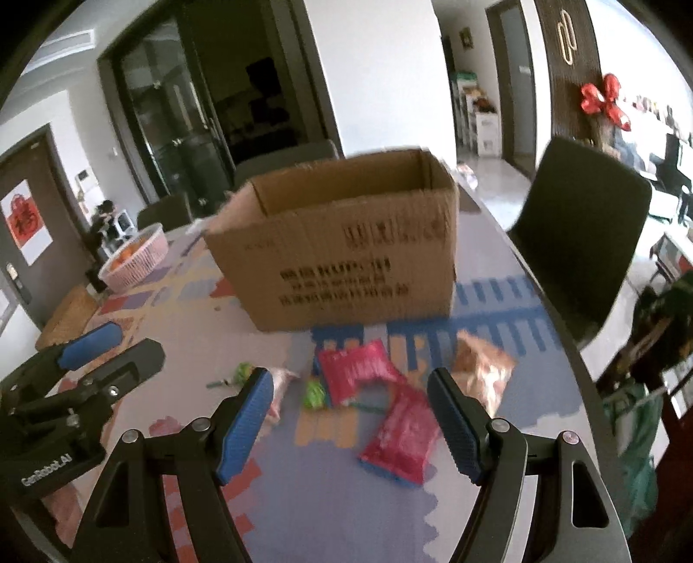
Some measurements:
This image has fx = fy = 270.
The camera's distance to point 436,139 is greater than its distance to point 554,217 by 63 cm.
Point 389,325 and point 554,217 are 60 cm apart.
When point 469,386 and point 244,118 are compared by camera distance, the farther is point 244,118.
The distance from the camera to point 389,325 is 29 cm.
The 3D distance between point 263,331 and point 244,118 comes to 380 cm.
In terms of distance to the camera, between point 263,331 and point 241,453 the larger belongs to point 263,331.
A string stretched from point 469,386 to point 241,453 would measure 17 cm.
